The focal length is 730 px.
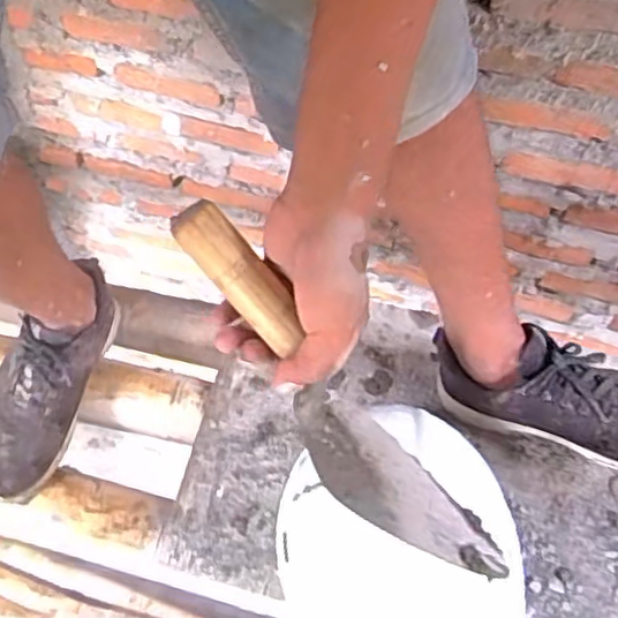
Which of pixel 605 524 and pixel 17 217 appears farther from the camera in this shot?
pixel 605 524

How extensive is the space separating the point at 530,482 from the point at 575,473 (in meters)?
0.05

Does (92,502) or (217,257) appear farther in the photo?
(92,502)

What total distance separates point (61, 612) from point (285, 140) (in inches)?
85.17

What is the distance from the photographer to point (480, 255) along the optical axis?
0.65m

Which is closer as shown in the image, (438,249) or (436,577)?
(438,249)

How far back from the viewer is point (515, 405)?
72.4cm

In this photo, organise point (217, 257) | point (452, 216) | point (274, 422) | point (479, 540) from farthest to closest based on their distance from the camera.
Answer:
point (274, 422), point (452, 216), point (479, 540), point (217, 257)

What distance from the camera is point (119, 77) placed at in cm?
98.3

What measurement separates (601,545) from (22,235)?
62.7cm

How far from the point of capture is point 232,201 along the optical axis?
113.8cm

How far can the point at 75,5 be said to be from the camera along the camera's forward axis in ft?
2.93

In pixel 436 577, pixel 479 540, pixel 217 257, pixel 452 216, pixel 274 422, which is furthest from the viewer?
pixel 274 422

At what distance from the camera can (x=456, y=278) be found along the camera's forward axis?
66.8 cm

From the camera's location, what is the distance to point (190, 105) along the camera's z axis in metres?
0.99

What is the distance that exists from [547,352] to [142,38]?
0.62 meters

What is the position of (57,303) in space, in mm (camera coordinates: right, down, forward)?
(-260, -7, 735)

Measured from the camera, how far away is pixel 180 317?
91.7cm

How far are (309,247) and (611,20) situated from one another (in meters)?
0.52

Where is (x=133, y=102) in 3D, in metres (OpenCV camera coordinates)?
(-0.260, -0.304, 1.015)

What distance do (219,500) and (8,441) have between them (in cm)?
22.6

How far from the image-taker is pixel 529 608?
0.73 meters

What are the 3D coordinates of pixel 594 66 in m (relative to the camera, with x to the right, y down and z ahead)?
(0.308, -0.266, 0.785)
